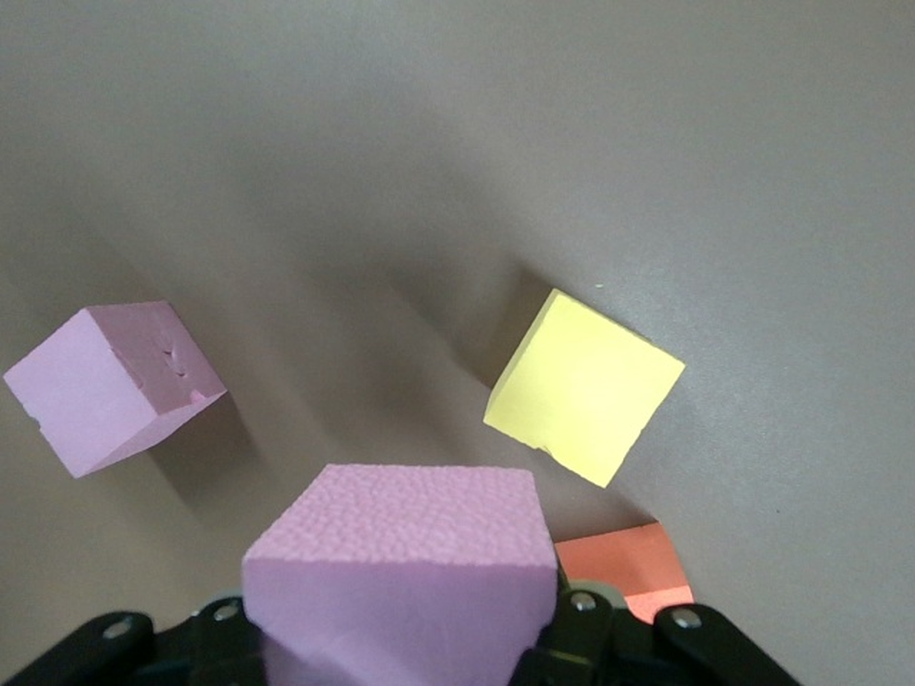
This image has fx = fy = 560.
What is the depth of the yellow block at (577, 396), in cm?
22.9
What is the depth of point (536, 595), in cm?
10.8
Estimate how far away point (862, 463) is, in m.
0.264
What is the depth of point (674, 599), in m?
0.229
